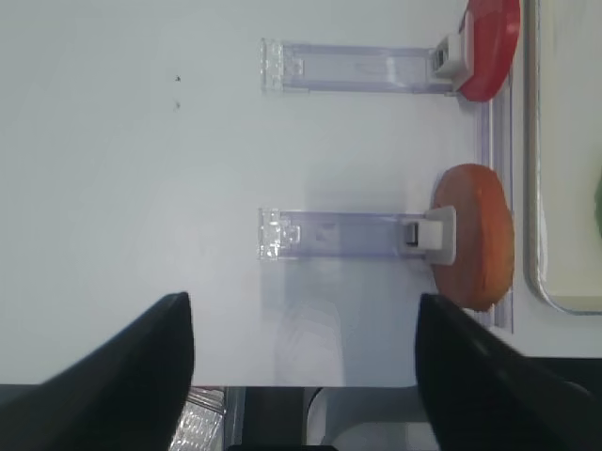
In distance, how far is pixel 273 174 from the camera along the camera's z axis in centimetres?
34.4

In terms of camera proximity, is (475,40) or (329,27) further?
(329,27)

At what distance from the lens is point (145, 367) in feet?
0.287

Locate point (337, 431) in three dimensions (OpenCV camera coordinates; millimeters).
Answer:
(26, 170, 348)

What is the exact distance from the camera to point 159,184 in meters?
0.340

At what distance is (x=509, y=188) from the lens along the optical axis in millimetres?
352

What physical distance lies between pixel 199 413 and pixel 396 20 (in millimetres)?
330

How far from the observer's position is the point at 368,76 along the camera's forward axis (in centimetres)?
35.2

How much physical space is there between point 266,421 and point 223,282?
113 millimetres

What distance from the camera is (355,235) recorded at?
0.343 meters

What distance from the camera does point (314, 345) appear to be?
13.27 inches

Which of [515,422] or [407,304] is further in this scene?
[407,304]

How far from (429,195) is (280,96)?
0.135 m

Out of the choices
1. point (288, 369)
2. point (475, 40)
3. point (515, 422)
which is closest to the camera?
point (515, 422)

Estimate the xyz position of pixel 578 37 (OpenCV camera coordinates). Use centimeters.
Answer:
(21.5, -13.0, 36.0)

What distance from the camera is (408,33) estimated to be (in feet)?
1.165

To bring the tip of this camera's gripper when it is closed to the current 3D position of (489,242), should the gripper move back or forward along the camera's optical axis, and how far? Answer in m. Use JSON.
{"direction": "forward", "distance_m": 0.129}

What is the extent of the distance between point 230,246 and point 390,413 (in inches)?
6.81

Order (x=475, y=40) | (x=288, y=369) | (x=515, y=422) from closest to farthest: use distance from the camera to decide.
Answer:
(x=515, y=422) < (x=475, y=40) < (x=288, y=369)

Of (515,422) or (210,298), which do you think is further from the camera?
(210,298)

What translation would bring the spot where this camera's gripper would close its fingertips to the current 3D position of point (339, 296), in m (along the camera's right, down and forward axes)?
(0.026, 0.040, 0.219)

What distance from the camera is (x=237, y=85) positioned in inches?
13.66

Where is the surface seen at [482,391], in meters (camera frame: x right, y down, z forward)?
(0.031, 0.033, 0.081)

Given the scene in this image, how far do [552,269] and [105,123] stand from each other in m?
0.351

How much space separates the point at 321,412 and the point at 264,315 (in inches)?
3.49

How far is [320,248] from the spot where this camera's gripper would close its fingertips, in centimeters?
22.1

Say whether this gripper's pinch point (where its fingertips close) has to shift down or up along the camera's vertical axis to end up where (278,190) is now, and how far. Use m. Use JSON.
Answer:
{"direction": "up", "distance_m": 0.039}
